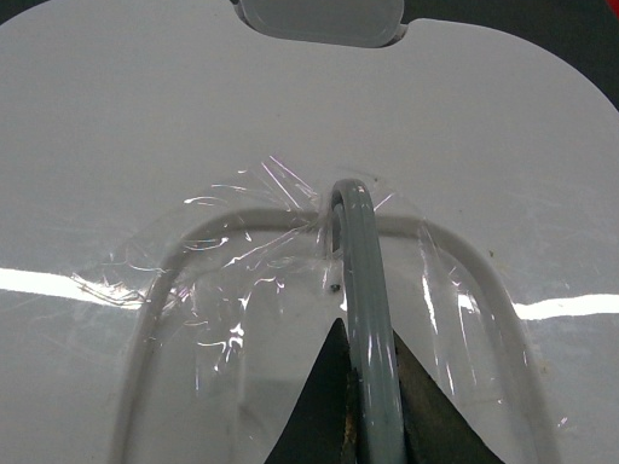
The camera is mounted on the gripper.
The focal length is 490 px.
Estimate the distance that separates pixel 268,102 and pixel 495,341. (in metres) around 0.100 metres
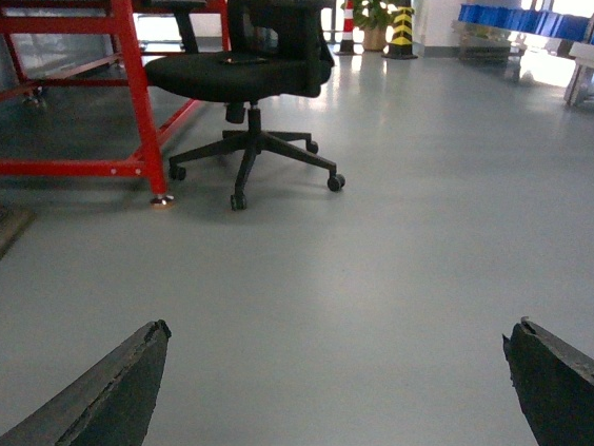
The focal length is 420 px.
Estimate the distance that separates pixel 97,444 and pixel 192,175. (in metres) around 1.666 metres
